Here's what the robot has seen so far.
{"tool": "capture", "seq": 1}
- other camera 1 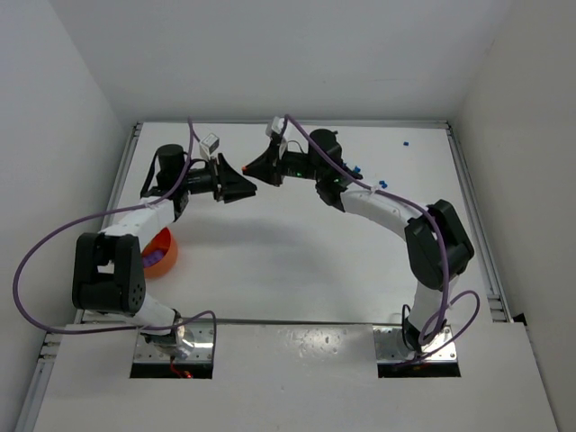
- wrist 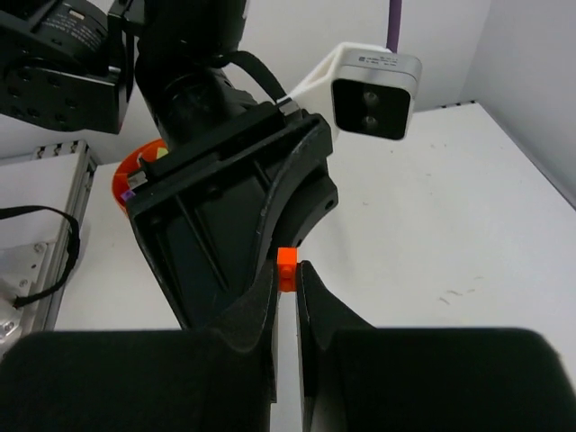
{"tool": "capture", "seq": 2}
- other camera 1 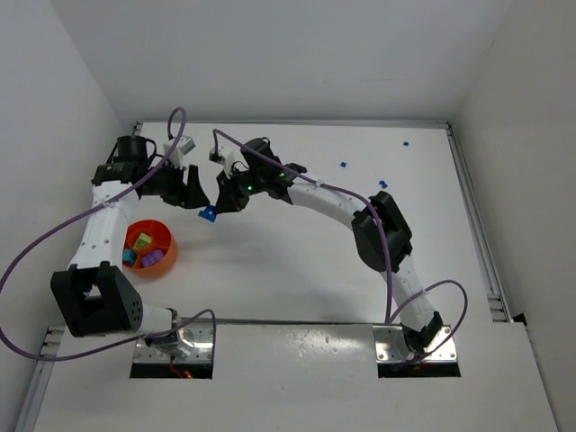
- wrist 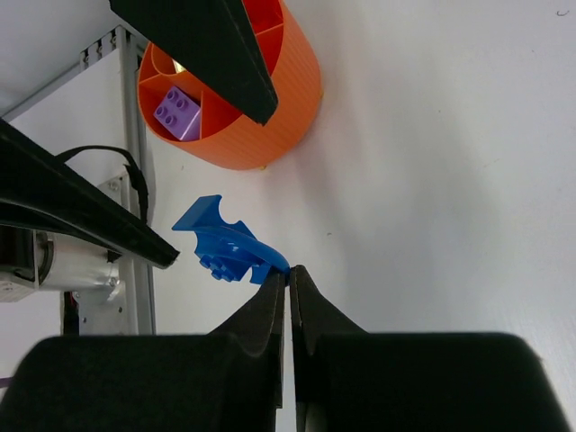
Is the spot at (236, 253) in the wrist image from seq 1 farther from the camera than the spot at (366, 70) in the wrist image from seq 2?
No.
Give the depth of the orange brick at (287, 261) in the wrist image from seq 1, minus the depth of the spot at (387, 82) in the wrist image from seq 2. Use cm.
-17.0 cm.
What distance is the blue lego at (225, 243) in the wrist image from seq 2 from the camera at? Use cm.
Around 13.3 cm.
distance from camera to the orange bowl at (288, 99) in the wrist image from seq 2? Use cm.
Around 27.1 cm.
